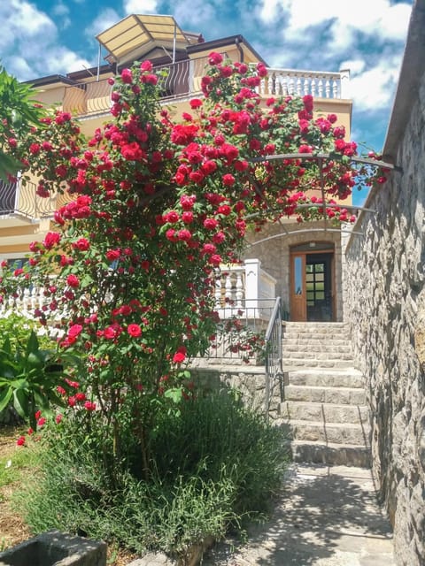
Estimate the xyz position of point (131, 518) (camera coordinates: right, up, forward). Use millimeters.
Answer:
(-536, -1560, 2875)

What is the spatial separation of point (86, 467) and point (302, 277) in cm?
1110

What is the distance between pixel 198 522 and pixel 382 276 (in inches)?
94.2

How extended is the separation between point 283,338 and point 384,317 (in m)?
5.38

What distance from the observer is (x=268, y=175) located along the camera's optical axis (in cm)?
408

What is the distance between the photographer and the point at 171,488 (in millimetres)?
3174

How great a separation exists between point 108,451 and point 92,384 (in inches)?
23.0

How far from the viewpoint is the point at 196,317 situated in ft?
11.7

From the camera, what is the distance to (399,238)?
9.30 ft

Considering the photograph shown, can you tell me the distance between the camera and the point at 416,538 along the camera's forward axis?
227 centimetres

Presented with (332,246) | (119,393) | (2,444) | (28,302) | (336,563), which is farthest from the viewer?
(332,246)

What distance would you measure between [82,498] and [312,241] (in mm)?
11303

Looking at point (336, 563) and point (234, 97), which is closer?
point (336, 563)

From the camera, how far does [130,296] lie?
3.33 m

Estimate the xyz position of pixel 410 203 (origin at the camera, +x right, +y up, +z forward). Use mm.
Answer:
(1126, 451, 2475)

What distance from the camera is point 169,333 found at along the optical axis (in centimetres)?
310

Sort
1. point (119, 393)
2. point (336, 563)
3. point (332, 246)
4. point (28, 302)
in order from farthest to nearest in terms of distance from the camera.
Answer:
point (332, 246) → point (28, 302) → point (119, 393) → point (336, 563)

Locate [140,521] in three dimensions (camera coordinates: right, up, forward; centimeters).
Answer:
(-46, -153, 279)

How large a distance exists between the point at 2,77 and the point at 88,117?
44.1 feet

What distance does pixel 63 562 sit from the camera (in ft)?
6.94

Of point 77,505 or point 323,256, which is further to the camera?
point 323,256

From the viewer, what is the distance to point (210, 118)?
133 inches

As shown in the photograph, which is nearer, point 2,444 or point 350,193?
point 350,193
